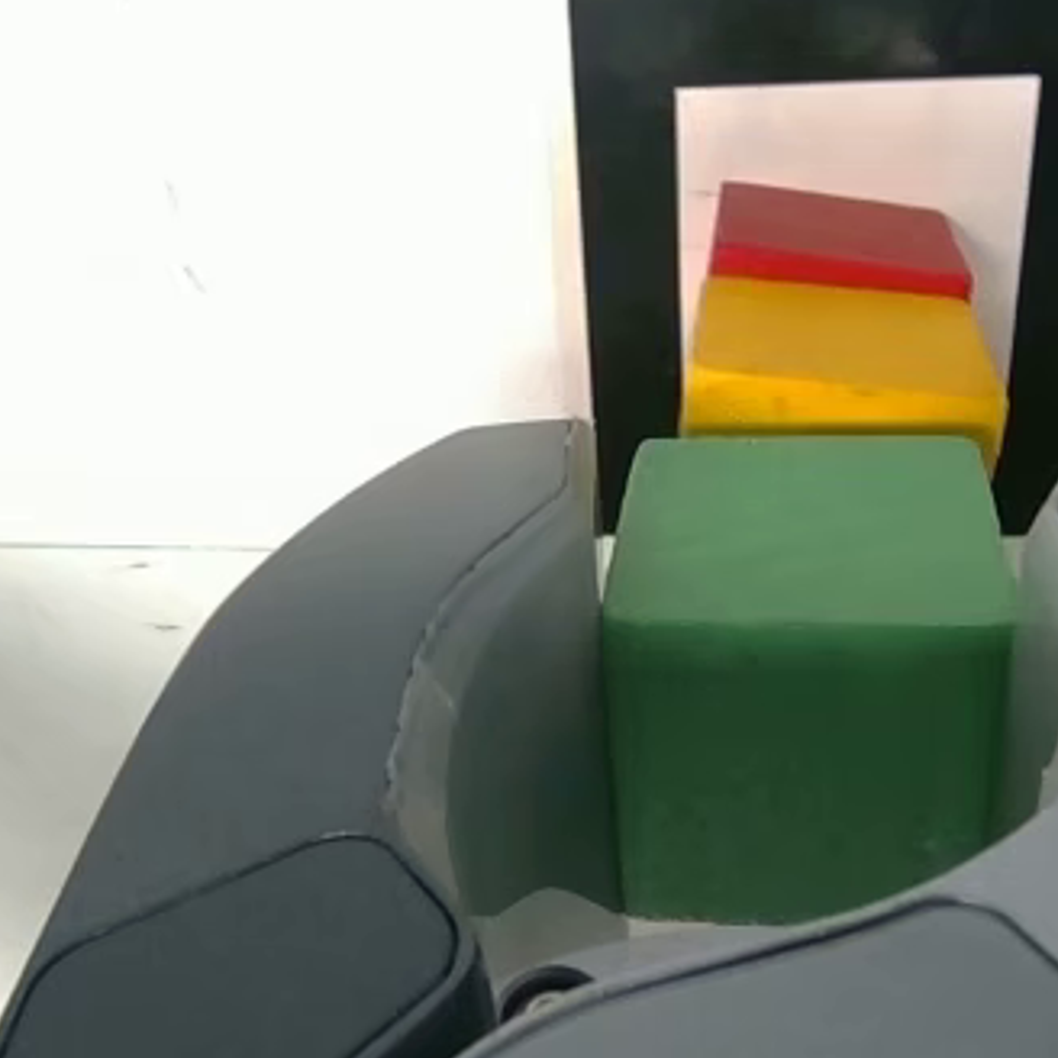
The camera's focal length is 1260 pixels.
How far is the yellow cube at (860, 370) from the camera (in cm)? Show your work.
True size ≈ 4.0 cm
Endpoints: (692, 352), (1000, 385)
Size in the image = sqrt((1000 - 692)^2 + (385 - 352)^2) = 310 px
Depth = focal length * true size / size in the image = 1260 * 4.0 / 310 = 16.3 cm
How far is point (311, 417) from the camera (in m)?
0.257
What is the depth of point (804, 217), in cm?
20.8
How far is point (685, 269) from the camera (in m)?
0.234
